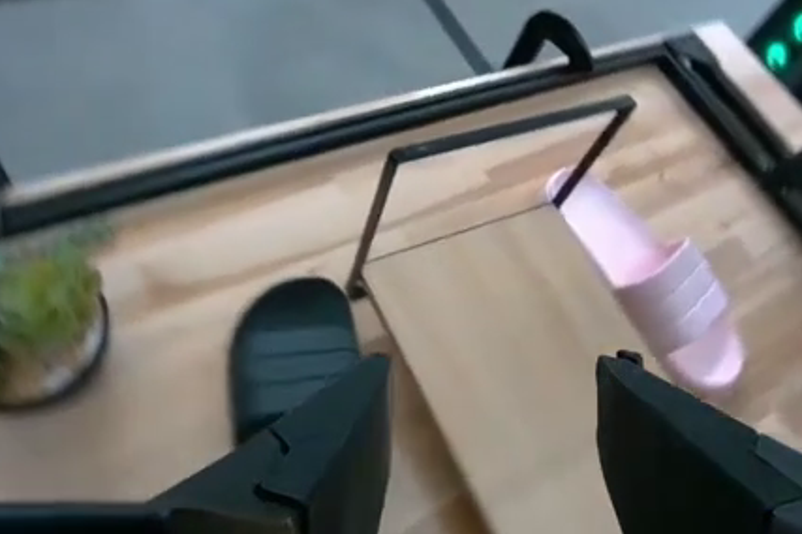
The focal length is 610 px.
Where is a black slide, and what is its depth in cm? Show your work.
Pixel: (292, 350)
Edges: (229, 384), (349, 303)
Size in pixels = √((349 - 229)² + (384 - 303)²) = 145 px
Actual size ≈ 10.4 cm
Depth = focal length · actual size / size in pixels = 610 · 10.4 / 145 = 43.8 cm
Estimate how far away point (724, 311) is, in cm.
57.2
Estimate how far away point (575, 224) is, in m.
0.58
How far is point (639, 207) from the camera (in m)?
0.66
